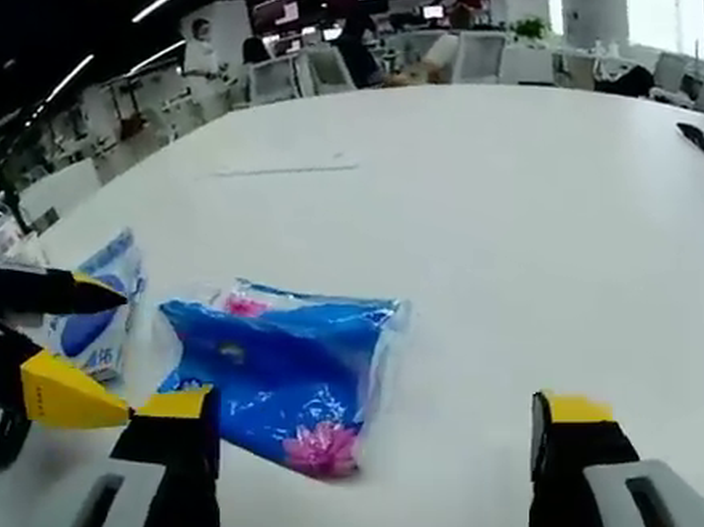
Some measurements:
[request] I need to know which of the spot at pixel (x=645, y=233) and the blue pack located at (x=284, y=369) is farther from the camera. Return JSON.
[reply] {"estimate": "spot at pixel (x=645, y=233)"}
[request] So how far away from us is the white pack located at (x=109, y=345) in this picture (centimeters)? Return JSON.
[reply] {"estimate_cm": 20.3}
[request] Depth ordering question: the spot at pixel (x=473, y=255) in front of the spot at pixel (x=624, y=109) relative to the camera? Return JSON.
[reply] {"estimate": true}
